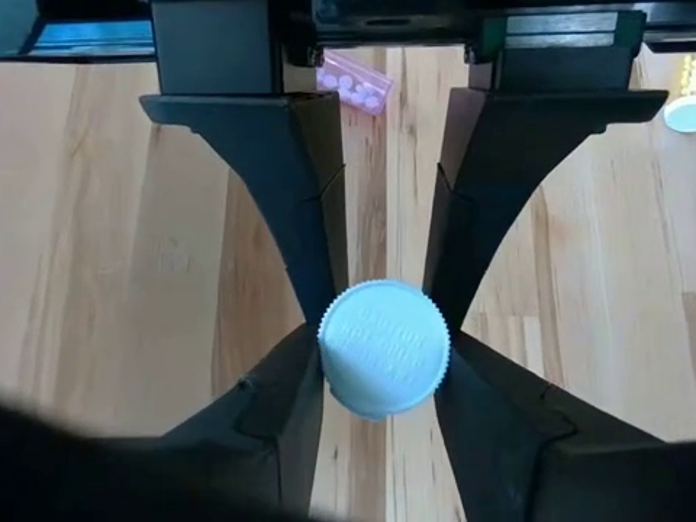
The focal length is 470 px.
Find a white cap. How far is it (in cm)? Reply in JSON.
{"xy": [383, 348], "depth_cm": 8.9}
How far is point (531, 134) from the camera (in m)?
0.09
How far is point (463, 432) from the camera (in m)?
0.09
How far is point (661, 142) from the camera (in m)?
0.31
